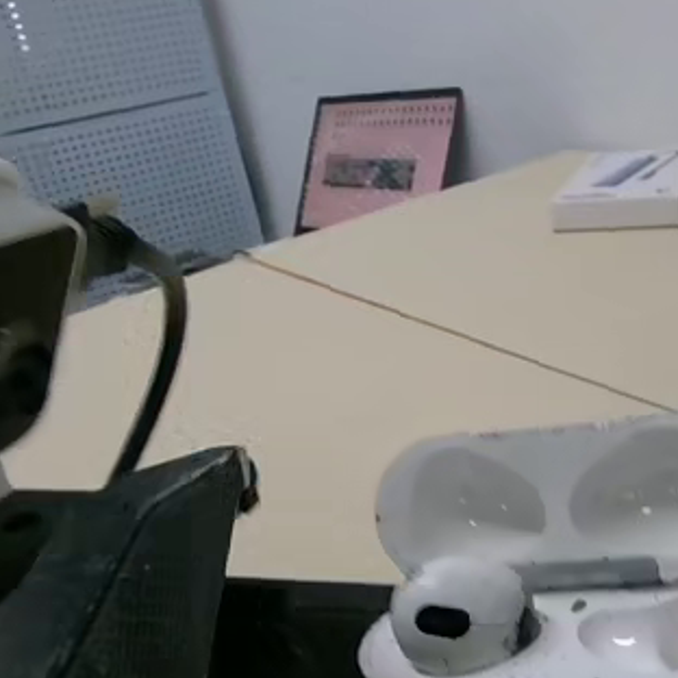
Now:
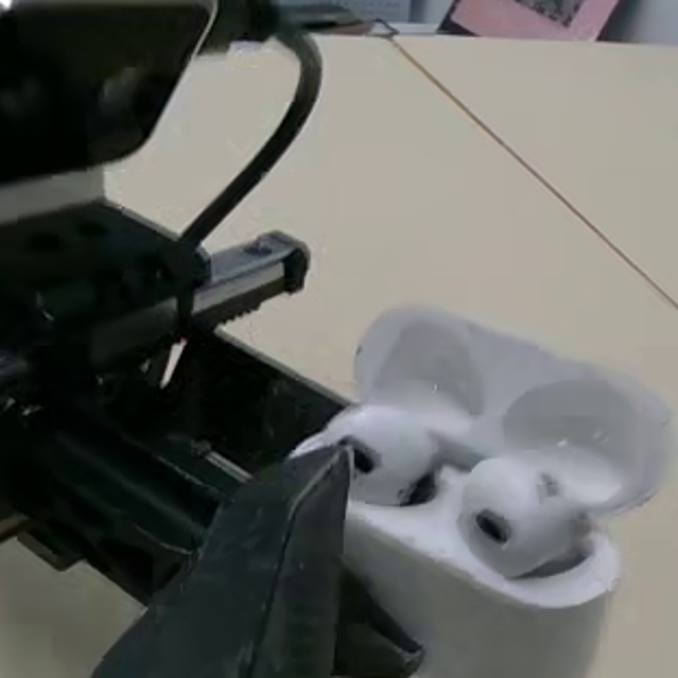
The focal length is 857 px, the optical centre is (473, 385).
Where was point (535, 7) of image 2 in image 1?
[374, 185]
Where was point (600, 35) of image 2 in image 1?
[443, 186]
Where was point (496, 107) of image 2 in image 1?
[372, 280]
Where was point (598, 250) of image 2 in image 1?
[525, 371]
